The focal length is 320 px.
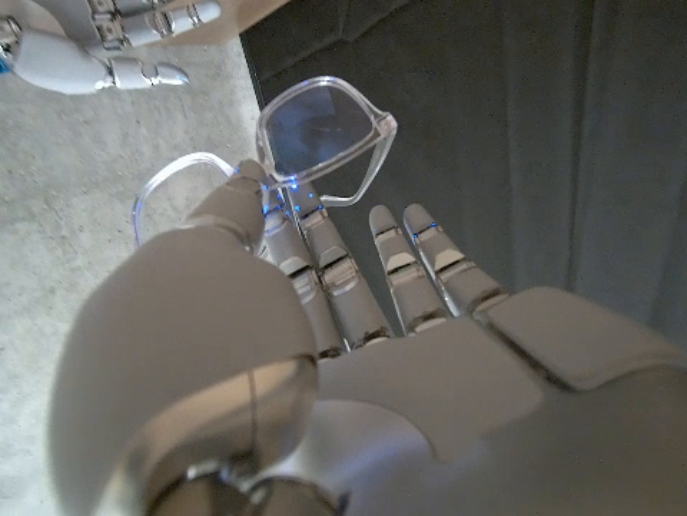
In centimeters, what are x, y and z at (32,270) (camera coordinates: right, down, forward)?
(-73.8, 2.7, 72.6)

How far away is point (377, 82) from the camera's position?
24.14 inches

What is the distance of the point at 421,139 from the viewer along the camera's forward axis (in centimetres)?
58.6

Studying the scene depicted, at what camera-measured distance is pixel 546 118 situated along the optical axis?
17.17 inches

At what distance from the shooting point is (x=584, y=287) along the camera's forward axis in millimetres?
468

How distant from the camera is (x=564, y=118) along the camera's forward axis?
421mm

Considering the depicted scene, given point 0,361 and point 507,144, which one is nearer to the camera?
point 507,144

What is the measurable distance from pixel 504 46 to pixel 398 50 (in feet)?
0.59

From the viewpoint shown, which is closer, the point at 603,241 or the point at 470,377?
the point at 470,377

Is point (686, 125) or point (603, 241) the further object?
point (603, 241)

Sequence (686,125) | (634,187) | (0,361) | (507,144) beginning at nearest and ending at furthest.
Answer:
(686,125), (634,187), (507,144), (0,361)

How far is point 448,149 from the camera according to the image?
55.2 centimetres

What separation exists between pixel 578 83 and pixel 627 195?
138mm

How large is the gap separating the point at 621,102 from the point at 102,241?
1033mm

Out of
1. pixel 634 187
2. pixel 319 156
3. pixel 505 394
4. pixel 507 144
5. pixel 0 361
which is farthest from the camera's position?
pixel 0 361

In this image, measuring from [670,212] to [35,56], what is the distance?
632mm

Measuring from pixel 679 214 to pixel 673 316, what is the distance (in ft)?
0.39

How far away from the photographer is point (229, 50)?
887 mm

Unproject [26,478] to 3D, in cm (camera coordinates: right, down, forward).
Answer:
(-82.7, 52.6, 78.5)

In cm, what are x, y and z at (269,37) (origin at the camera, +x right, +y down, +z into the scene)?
(-18.7, -50.4, 80.3)

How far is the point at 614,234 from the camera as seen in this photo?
16.67 inches

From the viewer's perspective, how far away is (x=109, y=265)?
812 millimetres

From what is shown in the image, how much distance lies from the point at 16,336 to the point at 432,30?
1.07 meters
